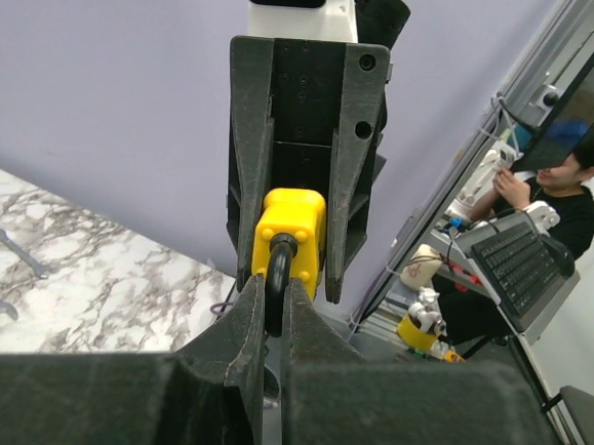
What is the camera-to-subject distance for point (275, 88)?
20.6 cm

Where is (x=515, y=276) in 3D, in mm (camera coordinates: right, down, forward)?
(355, 88, 646)

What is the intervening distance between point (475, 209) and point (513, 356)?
1567 millimetres

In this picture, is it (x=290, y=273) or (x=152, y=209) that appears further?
(x=152, y=209)

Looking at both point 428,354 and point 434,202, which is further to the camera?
point 428,354

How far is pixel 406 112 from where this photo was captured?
2.418ft

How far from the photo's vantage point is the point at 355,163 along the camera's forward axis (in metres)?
0.180

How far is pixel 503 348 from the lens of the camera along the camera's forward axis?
2661mm

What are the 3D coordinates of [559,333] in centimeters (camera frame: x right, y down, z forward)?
(164.7, 69.9, 247.5)

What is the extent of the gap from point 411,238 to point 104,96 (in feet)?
2.237

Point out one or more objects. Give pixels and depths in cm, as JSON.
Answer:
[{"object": "black shackle", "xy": [277, 282], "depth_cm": 13.2}]

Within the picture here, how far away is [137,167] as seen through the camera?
86.7cm

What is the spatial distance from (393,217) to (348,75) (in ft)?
2.202

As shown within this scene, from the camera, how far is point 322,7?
0.210 m

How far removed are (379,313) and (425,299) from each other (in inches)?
7.03

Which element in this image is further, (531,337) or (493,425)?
(531,337)

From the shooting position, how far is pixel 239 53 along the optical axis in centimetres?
19.1

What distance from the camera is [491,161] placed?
1.653 m
